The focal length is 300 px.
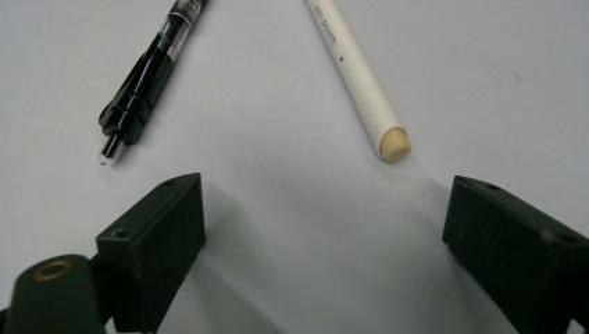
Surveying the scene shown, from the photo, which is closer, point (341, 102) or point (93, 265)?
point (93, 265)

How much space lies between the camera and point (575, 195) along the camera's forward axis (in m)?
0.110

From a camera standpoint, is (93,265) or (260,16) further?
(260,16)

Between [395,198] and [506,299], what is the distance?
0.156 feet

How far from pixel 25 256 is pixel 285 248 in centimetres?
8.5

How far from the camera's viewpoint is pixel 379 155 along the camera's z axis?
0.112 meters

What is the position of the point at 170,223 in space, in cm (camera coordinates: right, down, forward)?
(-2.8, 1.3, 6.8)

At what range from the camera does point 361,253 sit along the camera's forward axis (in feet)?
0.327

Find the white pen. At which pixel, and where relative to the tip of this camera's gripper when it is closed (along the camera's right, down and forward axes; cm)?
[357, 80], offset (1.7, -4.2, 1.0)

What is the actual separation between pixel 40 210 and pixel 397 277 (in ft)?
0.410

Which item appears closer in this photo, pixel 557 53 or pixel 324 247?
pixel 324 247

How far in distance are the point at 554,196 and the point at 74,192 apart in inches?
6.93

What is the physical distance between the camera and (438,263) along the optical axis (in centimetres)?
9.8

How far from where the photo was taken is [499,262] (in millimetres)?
68

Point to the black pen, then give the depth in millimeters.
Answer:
(149, 73), 125 millimeters

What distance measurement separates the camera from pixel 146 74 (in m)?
0.124

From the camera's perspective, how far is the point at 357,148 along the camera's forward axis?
119 mm

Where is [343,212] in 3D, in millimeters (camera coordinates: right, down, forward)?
(18, 16, 107)

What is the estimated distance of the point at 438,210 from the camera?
10.7cm
